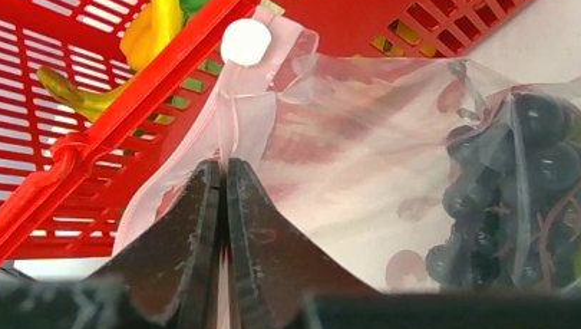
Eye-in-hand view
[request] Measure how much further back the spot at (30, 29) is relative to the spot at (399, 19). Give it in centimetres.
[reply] About 18.9 cm
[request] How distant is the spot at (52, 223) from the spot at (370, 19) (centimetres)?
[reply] About 24.3 cm
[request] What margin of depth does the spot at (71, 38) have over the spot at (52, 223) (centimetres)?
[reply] About 21.6 cm
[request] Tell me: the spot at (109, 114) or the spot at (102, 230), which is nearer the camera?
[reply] The spot at (109, 114)
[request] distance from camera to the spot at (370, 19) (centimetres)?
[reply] About 36.6 cm
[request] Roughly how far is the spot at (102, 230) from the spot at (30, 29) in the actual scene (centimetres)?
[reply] About 26.8 cm
